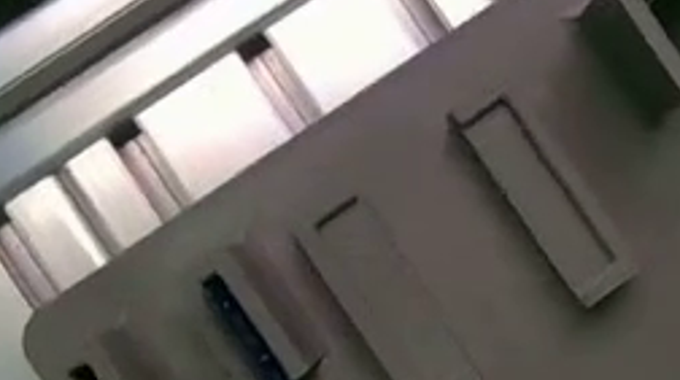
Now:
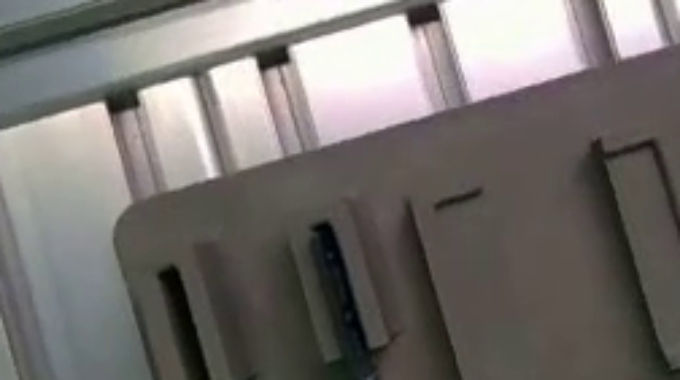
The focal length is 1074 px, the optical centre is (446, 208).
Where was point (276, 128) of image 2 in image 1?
[147, 198]
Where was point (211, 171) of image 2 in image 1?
[99, 258]
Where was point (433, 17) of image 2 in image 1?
[264, 45]
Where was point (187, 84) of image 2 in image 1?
[50, 184]
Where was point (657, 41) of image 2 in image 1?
[482, 1]
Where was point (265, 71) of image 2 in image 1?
[121, 147]
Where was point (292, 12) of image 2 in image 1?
[130, 81]
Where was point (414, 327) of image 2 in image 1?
[336, 345]
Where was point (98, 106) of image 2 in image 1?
out of view
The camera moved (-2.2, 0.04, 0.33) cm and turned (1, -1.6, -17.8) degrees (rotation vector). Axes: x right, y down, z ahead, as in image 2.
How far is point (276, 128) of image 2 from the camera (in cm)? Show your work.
Match in image 1: (147, 198)
Lens distortion: small
With the camera's turn undone = (147, 198) rotated by (-1, 1.6, 17.8) degrees = (193, 131)
Parallax in x = 193 - 276 = -83 px
Pixels from centre = 193 - 446 = -253 px
Depth = (focal length * move right - pixels from centre * move ahead) / parallax = (1074 * (-2.2) - (-253) * 0.33) / (-83) = (-2362.8 - (-83.49)) / (-83) = -2279.31 / (-83) = 27.5 cm
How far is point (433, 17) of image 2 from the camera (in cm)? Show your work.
Match in image 1: (264, 45)
Lens distortion: small
With the camera's turn undone = (264, 45) rotated by (-1, 1.6, 17.8) degrees = (350, 22)
Parallax in x = 350 - 433 = -83 px
Pixels from centre = 350 - 446 = -96 px
Depth = (focal length * move right - pixels from centre * move ahead) / parallax = (1074 * (-2.2) - (-96) * 0.33) / (-83) = (-2362.8 - (-31.68)) / (-83) = -2331.12 / (-83) = 28.1 cm
